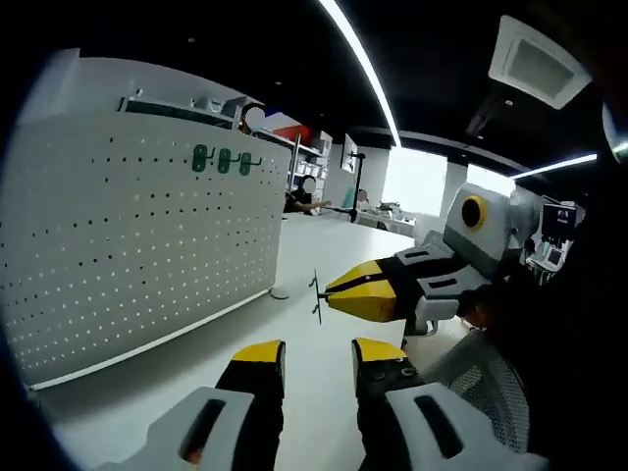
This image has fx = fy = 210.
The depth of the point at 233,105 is 224 cm.
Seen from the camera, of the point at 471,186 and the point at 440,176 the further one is the point at 440,176.
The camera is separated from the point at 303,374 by 29 cm.
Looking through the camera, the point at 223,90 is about 232 cm away.
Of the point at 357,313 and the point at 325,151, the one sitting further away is the point at 325,151.
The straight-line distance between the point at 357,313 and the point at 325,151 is 494 cm.
